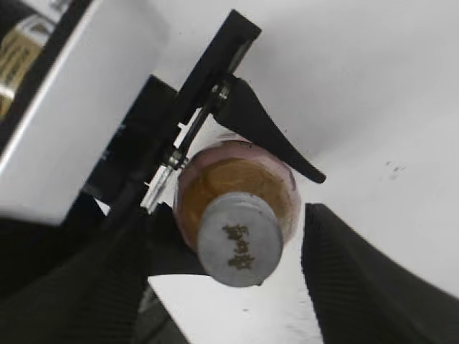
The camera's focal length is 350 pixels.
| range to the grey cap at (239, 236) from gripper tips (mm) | 5 |
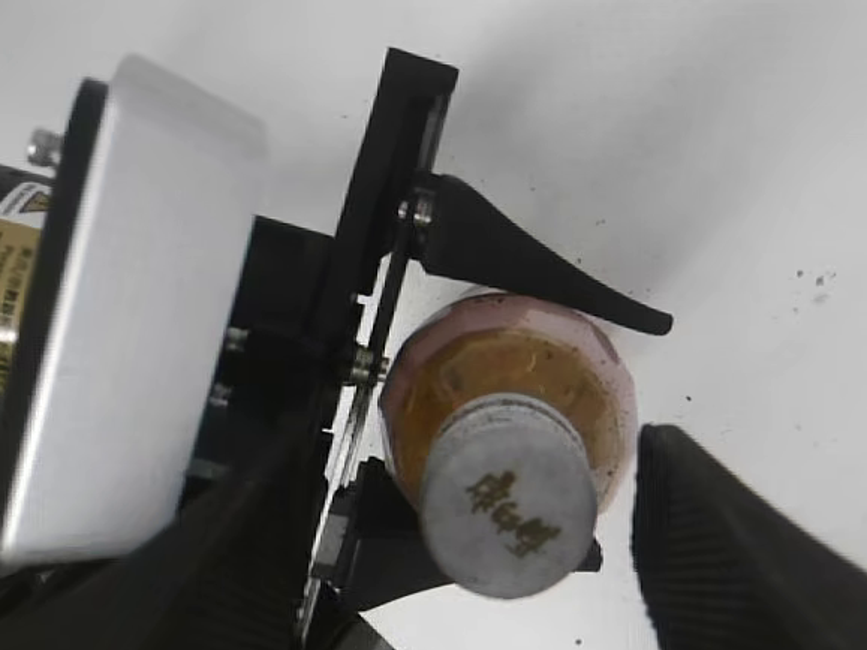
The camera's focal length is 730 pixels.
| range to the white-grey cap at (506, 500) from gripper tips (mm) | 7 |
